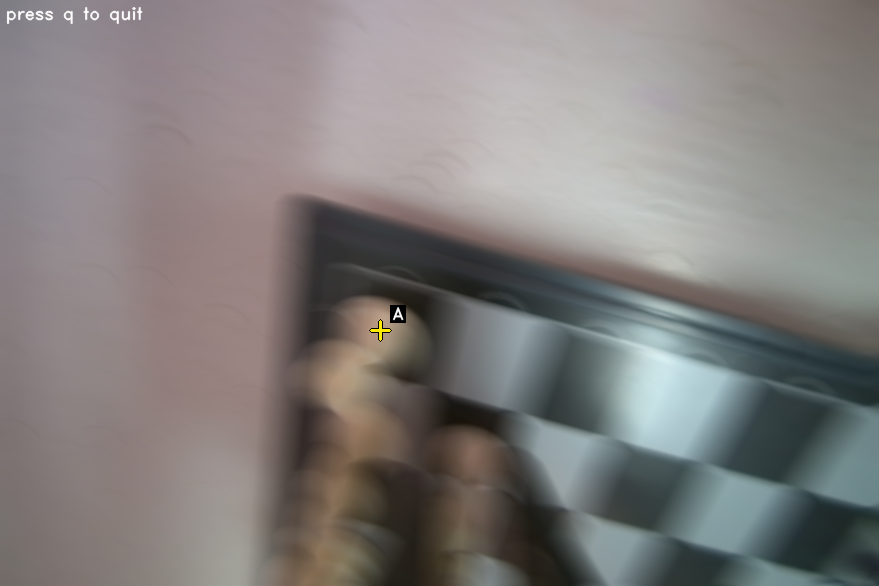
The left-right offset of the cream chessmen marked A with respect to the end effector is 2 cm left.
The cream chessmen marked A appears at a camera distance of 8 cm.
